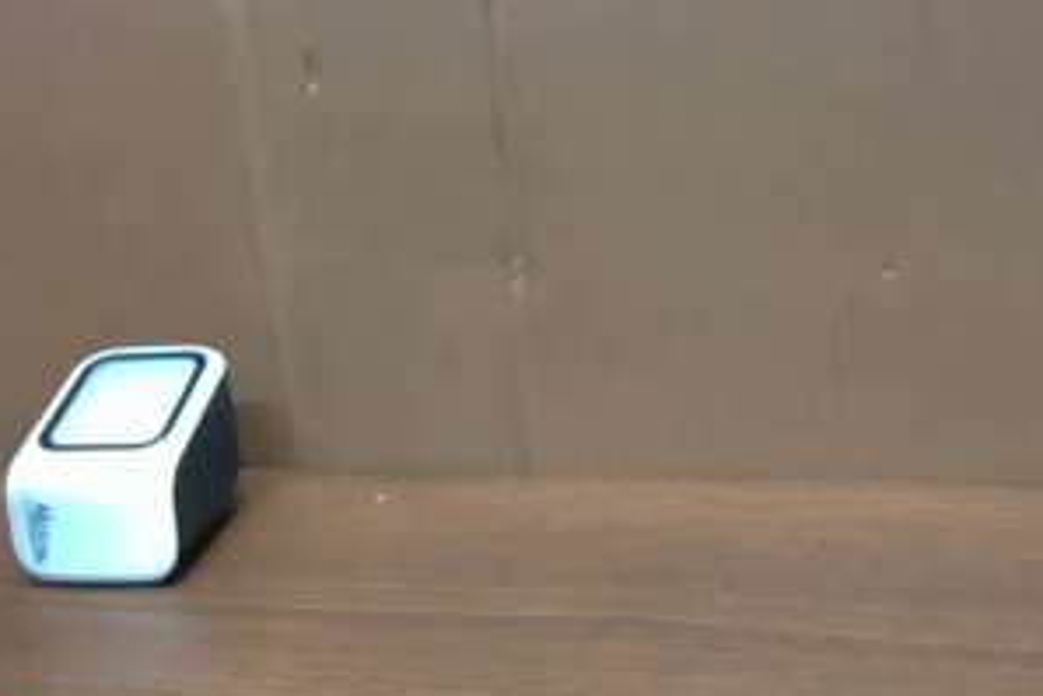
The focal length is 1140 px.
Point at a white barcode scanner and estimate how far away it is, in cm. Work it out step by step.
Position in the image: (120, 470)
Edges: (12, 465), (236, 465)
Span in pixels = 236 - 12 = 224 px
True span ≈ 11.1 cm
Distance = focal length * true span / span in pixels = 1140 * 11.1 / 224 = 56.5 cm
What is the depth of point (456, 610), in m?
0.521
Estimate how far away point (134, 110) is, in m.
0.629
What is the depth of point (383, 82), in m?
0.586
